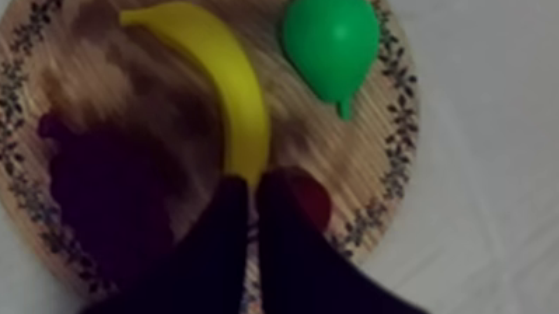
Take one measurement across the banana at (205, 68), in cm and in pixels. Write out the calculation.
Physical span: about 12.1 cm
Edge pixels: (160, 4), (267, 156)
Span in the image = sqrt((267 - 160)^2 + (156 - 4)^2) = 186 px
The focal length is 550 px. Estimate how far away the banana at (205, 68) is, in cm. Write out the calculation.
Distance = focal length * physical span / span in the image = 550 * 12.1 / 186 = 35.8 cm
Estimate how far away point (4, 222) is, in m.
0.325
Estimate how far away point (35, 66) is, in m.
0.337
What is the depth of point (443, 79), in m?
0.412
